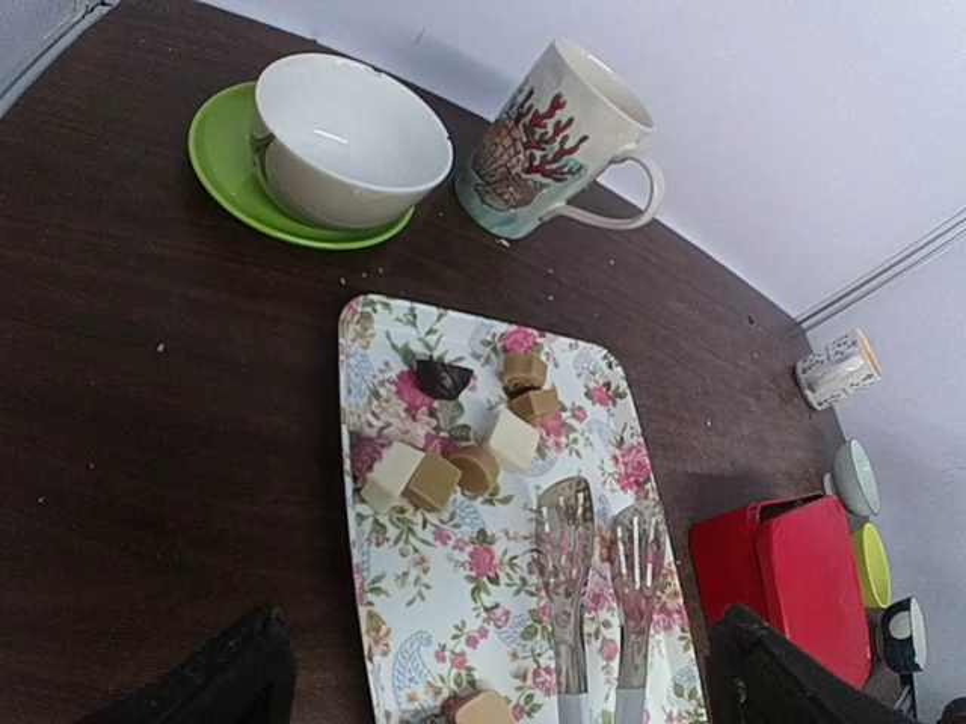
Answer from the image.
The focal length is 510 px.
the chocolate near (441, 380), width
2.7cm
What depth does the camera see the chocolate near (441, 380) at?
25.8cm
